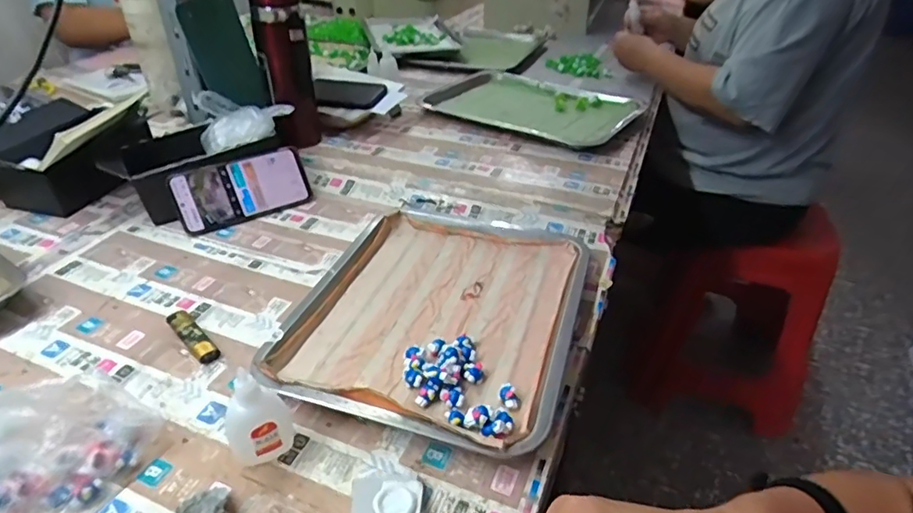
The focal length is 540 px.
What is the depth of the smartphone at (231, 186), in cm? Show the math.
Edges: (175, 207), (304, 169)
Real span across the line of sight ≈ 17.6 cm
Apparent span = √((304 − 175)² + (207 − 169)²) = 134 px
Distance from the camera = focal length × real span / apparent span = 540 × 17.6 / 134 = 70.9 cm
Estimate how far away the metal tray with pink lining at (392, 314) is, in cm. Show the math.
Edges: (256, 355), (551, 428)
Real span across the line of sight ≈ 31.5 cm
Apparent span = √((551 − 256)² + (428 − 355)²) = 304 px
Distance from the camera = focal length × real span / apparent span = 540 × 31.5 / 304 = 56.0 cm
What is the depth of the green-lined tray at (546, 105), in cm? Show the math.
Edges: (437, 89), (623, 128)
Real span across the line of sight ≈ 33.3 cm
Apparent span = √((623 − 437)² + (128 − 89)²) = 190 px
Distance from the camera = focal length × real span / apparent span = 540 × 33.3 / 190 = 94.6 cm
